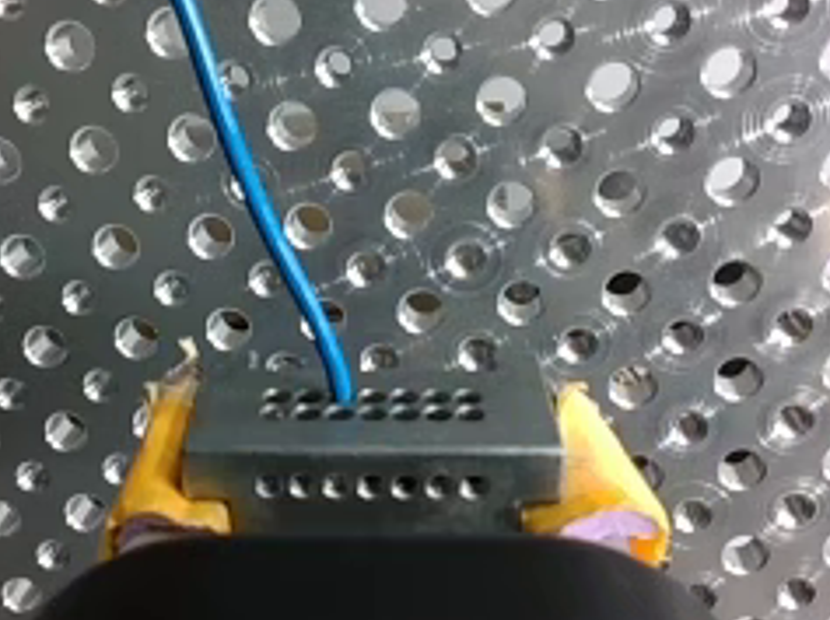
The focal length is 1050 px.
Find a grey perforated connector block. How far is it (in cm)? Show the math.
Pixel: (418, 460)
Edges: (186, 456), (557, 447)
Span in the image = √((557 − 186)² + (456 − 447)²) = 371 px
Actual span ≈ 4.0 cm
Distance = focal length × actual span ÷ span in the image = 1050 × 4.0 ÷ 371 = 11.3 cm
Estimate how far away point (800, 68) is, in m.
0.188
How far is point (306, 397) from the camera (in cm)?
12.2
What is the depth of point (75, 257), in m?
0.215
